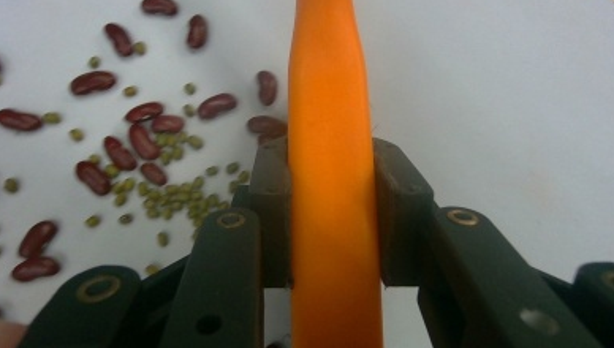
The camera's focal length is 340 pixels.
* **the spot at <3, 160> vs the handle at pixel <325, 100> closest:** handle at pixel <325, 100>
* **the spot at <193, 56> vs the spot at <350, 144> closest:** spot at <350, 144>
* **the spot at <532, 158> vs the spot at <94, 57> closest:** spot at <94, 57>
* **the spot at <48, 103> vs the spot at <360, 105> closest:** spot at <360, 105>
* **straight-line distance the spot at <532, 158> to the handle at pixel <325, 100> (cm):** 15
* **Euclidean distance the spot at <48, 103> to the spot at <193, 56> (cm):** 6
